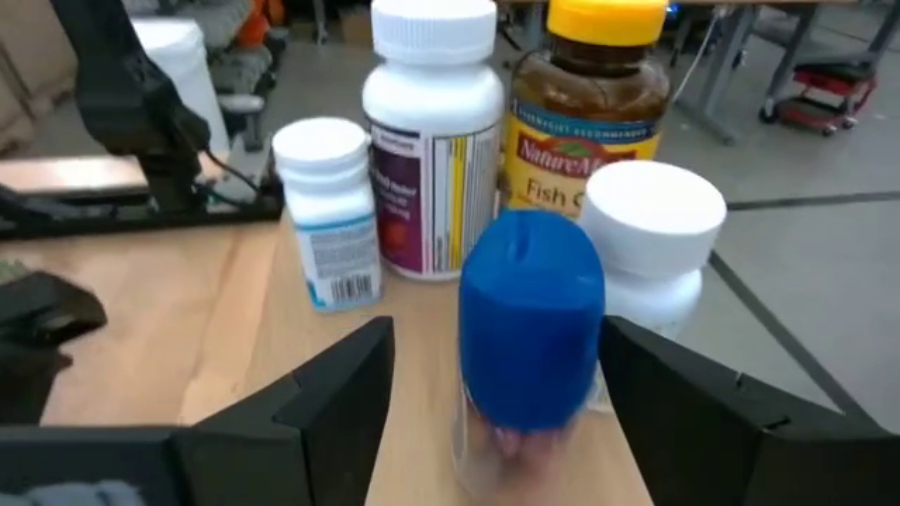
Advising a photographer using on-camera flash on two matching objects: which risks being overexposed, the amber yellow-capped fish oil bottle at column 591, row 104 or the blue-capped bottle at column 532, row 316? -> the blue-capped bottle
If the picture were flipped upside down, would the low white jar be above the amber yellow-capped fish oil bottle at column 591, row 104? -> yes
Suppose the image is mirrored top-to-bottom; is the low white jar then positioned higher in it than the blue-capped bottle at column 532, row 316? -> no
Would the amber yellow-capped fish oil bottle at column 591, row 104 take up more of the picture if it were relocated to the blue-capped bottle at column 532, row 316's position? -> yes
